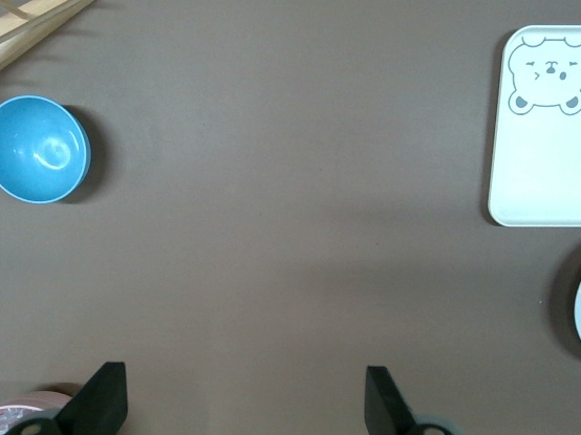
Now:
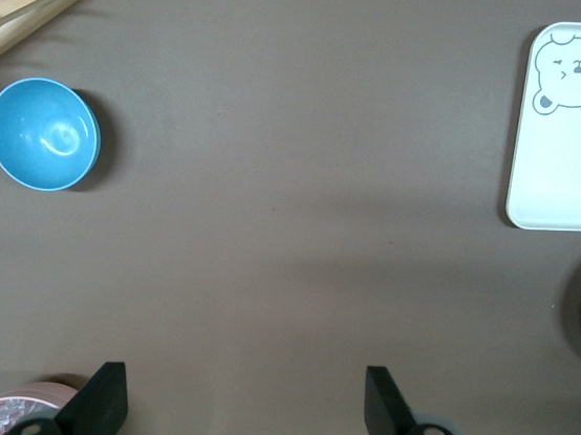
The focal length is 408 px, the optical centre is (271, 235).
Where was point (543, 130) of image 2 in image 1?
[521, 129]
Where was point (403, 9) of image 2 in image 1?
[378, 18]
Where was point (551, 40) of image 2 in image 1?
[522, 43]
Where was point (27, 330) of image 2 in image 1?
[25, 341]
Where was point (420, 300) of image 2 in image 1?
[408, 300]
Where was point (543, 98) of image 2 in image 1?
[519, 98]
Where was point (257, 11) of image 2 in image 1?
[237, 24]
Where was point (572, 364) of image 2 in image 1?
[562, 359]
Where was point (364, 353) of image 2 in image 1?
[359, 355]
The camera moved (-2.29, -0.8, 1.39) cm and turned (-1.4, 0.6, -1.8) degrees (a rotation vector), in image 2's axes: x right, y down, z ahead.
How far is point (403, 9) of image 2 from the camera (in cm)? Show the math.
Match in image 1: (378, 18)
Lens distortion: small
With the camera's turn undone = (378, 18) rotated by (1.4, -0.6, 1.8) degrees = (382, 9)
Disparity in x = 382 − 403 = -21 px
Pixels from centre = 382 − 271 = 111 px
Depth = (focal length × move right − pixels from centre × move ahead) / disparity = (408 × (-2.29) − 111 × 1.39) / (-21) = (-934.32 − 154.29) / (-21) = -1088.61 / (-21) = 51.8 cm
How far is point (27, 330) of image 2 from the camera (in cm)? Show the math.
Match in image 1: (25, 341)
Lens distortion: small
With the camera's turn undone = (25, 341) rotated by (1.4, -0.6, 1.8) degrees = (18, 323)
Disparity in x = 18 − 27 = -9 px, too small to triangulate
Estimated depth ≈ 59.8 cm
